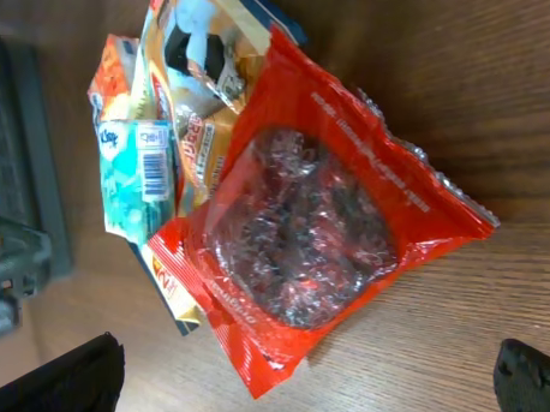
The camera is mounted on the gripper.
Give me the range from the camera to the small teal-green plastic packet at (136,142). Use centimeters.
22.6cm

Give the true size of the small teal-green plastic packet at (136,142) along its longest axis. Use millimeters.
74mm

